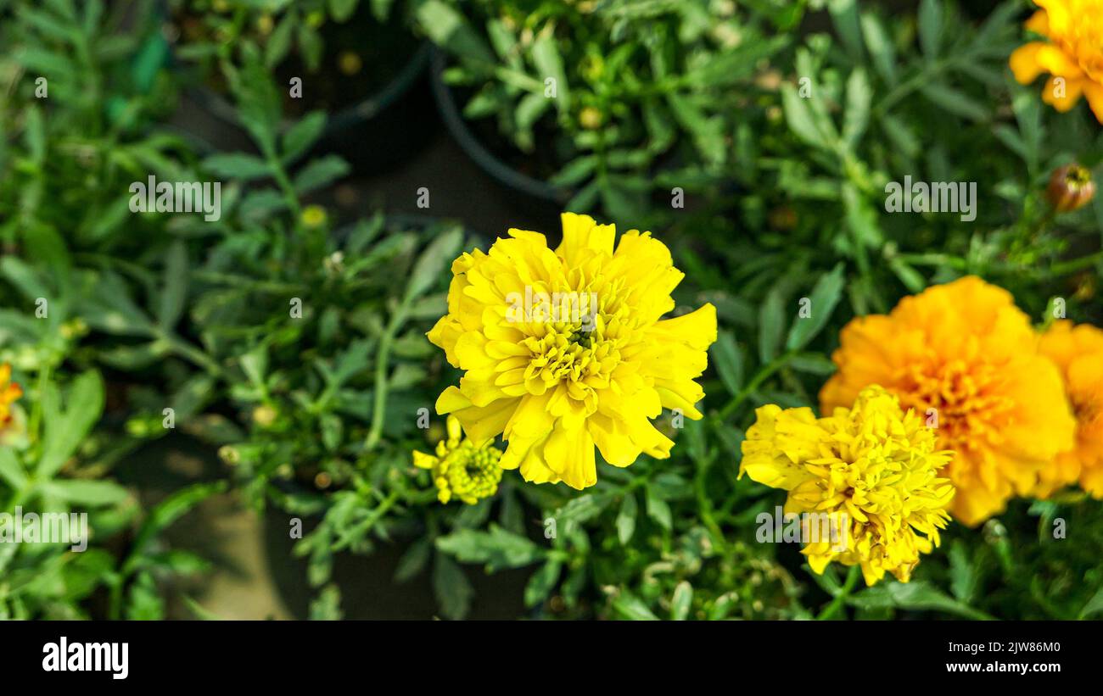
Q: How wide must the gripper open to fit around the green stem @ (x=383, y=376)?
A: 0.3 cm
Q: Would you say the yellow marigold flower @ (x=570, y=349) is wider than 2.8 cm?
Options: No | Yes
A: Yes
Q: From the black plastic pot @ (x=484, y=155), how far is the green leaf @ (x=912, y=599)?
Options: 44.5 cm | 21.0 cm
A: 21.0 cm
Q: What's the camera depth reading for the black plastic pot @ (x=484, y=155)?
Options: 138.1 cm | 22.6 cm | 75.5 cm | 41.3 cm
A: 41.3 cm
